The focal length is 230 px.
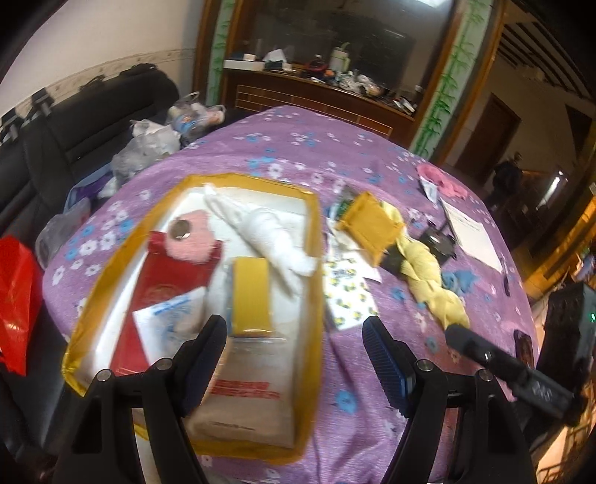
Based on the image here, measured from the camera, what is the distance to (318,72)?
39.90 inches

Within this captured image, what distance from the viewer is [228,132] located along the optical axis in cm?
45.4

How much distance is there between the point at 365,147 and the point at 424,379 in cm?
67.2

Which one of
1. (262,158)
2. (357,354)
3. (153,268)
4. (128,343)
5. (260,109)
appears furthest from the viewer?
(260,109)

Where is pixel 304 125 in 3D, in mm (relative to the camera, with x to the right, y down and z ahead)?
(29, -392, 603)

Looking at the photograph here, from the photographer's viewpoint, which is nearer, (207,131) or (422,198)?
(422,198)

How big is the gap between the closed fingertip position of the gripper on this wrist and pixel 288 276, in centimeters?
7.9

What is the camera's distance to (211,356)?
0.087 m

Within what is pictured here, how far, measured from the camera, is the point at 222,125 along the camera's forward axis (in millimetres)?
1056

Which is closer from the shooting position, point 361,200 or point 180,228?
point 180,228

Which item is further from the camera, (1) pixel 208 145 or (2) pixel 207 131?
(2) pixel 207 131

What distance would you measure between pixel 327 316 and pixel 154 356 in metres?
0.163

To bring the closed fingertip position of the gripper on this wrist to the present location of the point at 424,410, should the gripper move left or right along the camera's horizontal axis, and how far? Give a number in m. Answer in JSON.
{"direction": "right", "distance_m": 0.039}

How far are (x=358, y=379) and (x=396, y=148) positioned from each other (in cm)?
75.3

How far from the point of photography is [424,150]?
1234mm

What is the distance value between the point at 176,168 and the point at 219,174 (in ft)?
0.362

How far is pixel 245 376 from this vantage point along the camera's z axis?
5.87 inches

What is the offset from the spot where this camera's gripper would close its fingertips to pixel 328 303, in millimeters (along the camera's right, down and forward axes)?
(33, 11, 87)

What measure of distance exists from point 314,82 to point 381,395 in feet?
4.567

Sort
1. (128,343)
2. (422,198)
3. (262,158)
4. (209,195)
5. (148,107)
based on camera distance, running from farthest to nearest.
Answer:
(148,107) > (422,198) > (262,158) > (209,195) > (128,343)

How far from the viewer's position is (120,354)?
127 mm

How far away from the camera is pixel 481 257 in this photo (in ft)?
1.283

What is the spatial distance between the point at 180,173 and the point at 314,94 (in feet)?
3.661

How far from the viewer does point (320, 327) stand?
169 mm

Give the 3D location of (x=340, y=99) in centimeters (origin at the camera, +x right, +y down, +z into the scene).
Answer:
(26.0, -88.3, 104.2)

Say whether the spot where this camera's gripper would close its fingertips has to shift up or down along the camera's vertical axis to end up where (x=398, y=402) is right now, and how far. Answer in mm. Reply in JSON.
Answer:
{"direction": "down", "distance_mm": 18}

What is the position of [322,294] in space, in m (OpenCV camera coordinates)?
(0.023, 0.031, 0.188)
